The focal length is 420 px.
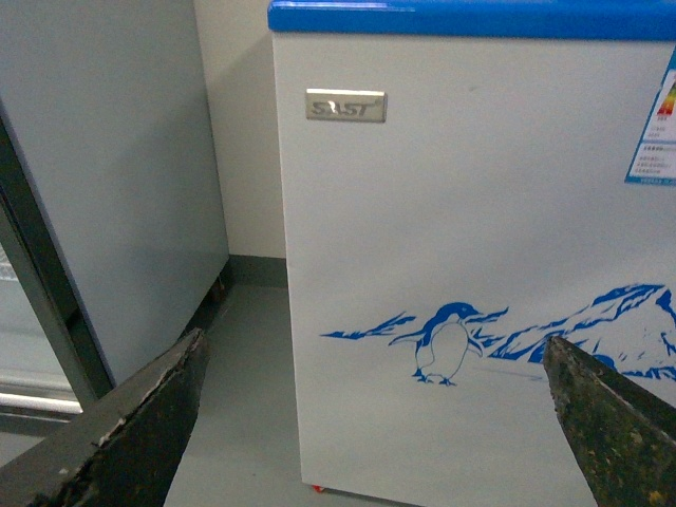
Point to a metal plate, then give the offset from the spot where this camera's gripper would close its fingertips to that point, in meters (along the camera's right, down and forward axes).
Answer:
(345, 106), offset (-0.002, -0.152, 0.256)

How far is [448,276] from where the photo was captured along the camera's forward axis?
0.44 meters

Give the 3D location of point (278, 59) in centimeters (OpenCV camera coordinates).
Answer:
(-5.0, -16.7, 35.1)

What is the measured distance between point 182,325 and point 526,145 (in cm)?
81.6

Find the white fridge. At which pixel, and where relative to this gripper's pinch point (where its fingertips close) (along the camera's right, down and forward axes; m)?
(475, 233), offset (0.124, -0.046, 0.305)

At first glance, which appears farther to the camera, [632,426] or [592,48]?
[592,48]

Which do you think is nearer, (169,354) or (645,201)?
(169,354)

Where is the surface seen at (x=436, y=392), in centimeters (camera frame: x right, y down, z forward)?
(12.3, 16.5, 52.4)

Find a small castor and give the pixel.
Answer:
(318,489)

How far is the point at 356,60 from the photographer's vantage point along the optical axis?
0.34 metres

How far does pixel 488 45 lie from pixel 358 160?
0.14 metres

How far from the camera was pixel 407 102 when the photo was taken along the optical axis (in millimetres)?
347

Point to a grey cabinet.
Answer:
(107,180)

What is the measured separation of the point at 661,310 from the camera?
1.357ft

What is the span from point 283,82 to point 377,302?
24.5 centimetres

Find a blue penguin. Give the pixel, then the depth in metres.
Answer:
(444, 342), 0.483 metres

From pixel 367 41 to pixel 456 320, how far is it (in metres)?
0.29

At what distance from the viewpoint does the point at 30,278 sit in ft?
1.80

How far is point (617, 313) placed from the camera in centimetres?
42.4

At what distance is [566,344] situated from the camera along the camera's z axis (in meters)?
0.10

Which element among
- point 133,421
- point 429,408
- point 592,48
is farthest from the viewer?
point 429,408

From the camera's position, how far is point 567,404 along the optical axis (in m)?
0.09
